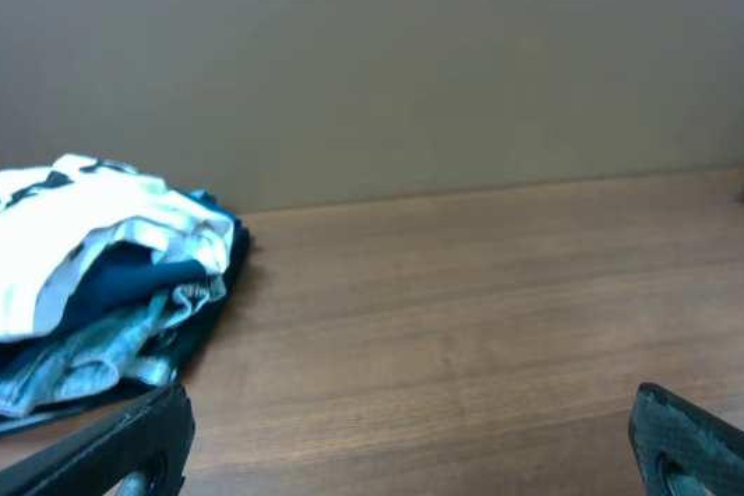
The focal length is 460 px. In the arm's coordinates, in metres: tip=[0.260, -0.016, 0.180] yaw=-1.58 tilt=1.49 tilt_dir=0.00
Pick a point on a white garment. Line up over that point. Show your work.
White garment: at (41, 235)
Spot straight below the gripper: below the picture
Offset right in the picture ≈ -0.265 m
Offset up in the picture ≈ 0.208 m
Picture right, in the arm's axes = (cos(yaw), sin(yaw)) = (cos(-1.58), sin(-1.58)) = (-0.009, -1.000)
Picture up, in the arm's axes = (-sin(yaw), cos(yaw)) = (1.000, -0.009)
Move = offset right × picture right + offset up × picture up = -0.265 × (-0.009, -1.000) + 0.208 × (1.000, -0.009) = (0.210, 0.263) m
Goal = tip + move = (0.260, -0.016) + (0.210, 0.263) = (0.470, 0.247) m
Distance to move = √(0.210² + 0.263²) = 0.337 m
Lined up before moving (within 0.02 m)? 0.337 ≥ 0.02, so no
